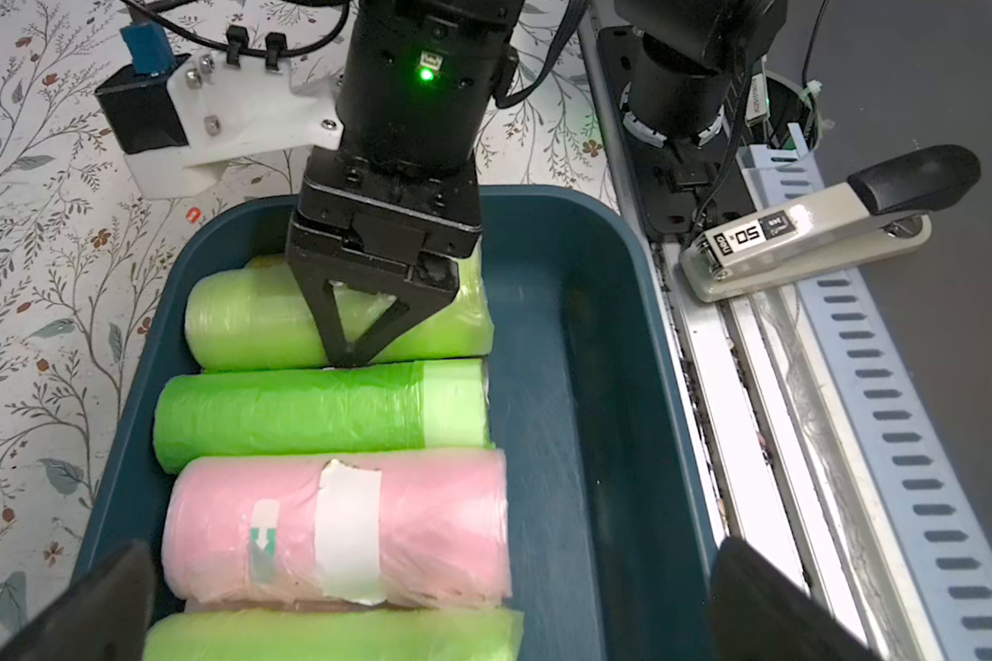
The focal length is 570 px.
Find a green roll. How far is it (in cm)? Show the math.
Pixel: (411, 405)
Edge pixels: (155, 425), (485, 398)
Size in pixels = √((485 - 155)² + (425 - 398)²) = 331 px
Physical size ≈ 14.5 cm
Distance = focal length · physical size / size in pixels = 570 · 14.5 / 331 = 25.0 cm
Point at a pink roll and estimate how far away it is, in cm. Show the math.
Pixel: (389, 527)
Edge pixels: (164, 534), (506, 526)
Size in pixels = √((506 - 164)² + (534 - 526)²) = 342 px
Physical size ≈ 12.9 cm
Distance = focal length · physical size / size in pixels = 570 · 12.9 / 342 = 21.5 cm
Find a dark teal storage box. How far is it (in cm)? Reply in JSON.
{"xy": [612, 551], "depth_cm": 26.9}
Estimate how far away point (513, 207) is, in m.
0.313
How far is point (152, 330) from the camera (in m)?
0.281
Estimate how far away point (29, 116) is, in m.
0.486
